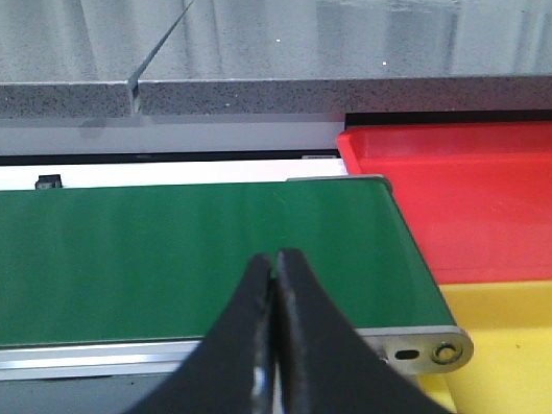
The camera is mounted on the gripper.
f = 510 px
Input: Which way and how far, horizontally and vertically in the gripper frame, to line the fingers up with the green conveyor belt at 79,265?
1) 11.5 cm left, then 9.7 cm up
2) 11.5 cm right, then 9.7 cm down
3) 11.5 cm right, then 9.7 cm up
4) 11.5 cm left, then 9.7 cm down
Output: 4) 11.5 cm left, then 9.7 cm down
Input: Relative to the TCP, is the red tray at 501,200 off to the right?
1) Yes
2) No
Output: 1) Yes
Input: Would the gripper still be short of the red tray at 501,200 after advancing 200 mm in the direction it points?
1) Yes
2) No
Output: 1) Yes
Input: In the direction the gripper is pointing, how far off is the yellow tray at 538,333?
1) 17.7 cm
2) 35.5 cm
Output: 1) 17.7 cm
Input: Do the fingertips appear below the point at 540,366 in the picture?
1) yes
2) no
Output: 2) no
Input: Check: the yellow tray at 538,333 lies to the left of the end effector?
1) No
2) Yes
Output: 1) No
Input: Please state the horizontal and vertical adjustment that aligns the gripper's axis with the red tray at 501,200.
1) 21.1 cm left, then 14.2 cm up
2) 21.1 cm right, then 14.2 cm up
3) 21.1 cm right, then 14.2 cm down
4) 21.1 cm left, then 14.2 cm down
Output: 3) 21.1 cm right, then 14.2 cm down
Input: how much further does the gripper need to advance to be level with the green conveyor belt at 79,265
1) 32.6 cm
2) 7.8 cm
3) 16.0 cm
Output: 3) 16.0 cm
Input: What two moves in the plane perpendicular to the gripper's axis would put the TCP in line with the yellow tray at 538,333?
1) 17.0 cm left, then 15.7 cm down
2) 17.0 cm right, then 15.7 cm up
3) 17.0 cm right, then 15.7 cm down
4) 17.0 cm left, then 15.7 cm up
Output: 3) 17.0 cm right, then 15.7 cm down
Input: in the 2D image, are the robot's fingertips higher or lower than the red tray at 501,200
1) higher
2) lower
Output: 2) lower
